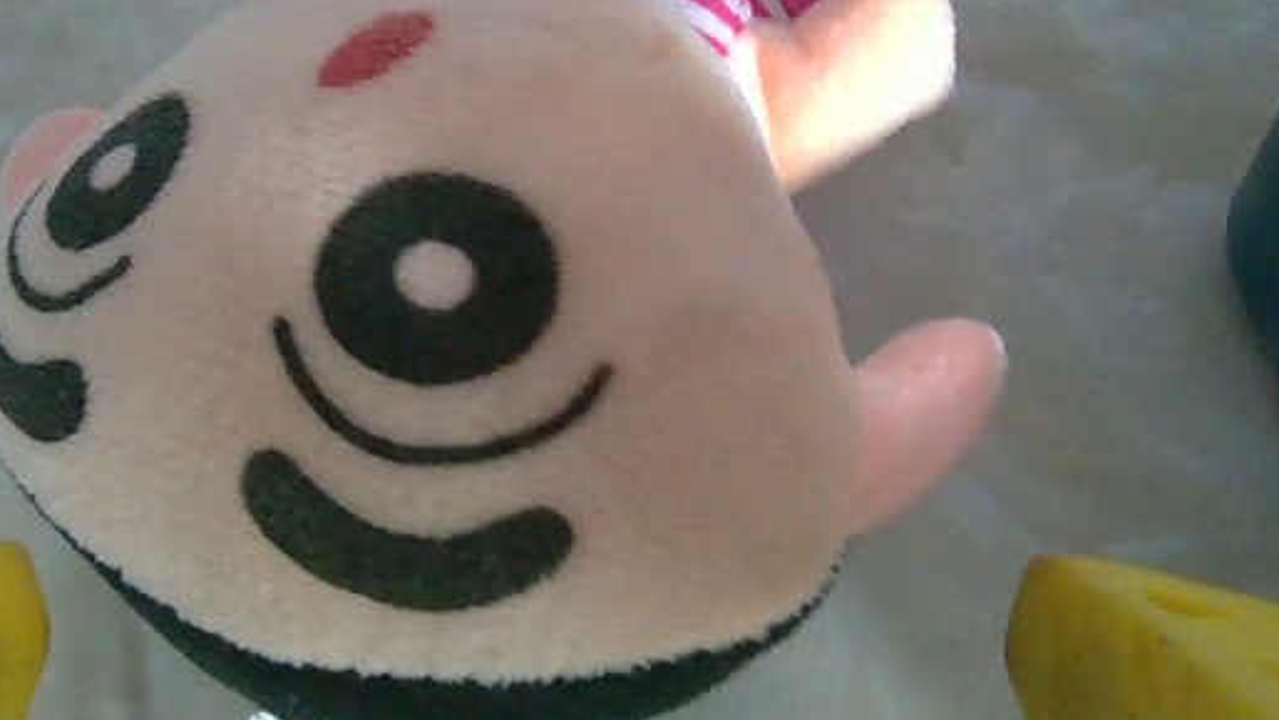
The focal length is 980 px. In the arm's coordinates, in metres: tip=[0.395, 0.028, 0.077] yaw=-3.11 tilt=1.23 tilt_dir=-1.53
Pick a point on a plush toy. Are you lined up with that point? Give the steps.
Plush toy: pixel (433, 311)
Going straight down, the gripper lands at: (523, 600)
Error right in the image ≈ -0.007 m
Error up in the image ≈ 0.018 m
Image right, in the arm's axes = (cos(yaw), sin(yaw)) = (cos(-3.11), sin(-3.11)) = (-1.000, -0.032)
Image up, in the arm's axes = (-sin(yaw), cos(yaw)) = (0.032, -1.000)
Move = error right × image right + error up × image up = -0.007 × (-1.000, -0.032) + 0.018 × (0.032, -1.000) = (0.008, -0.018) m
New position = tip + move = (0.395, 0.028) + (0.008, -0.018) = (0.403, 0.010) m
Distance to move = √(0.008² + (-0.018)²) = 0.01970 m
Lined up (within 0.02 m)? 0.01970 < 0.02, so yes
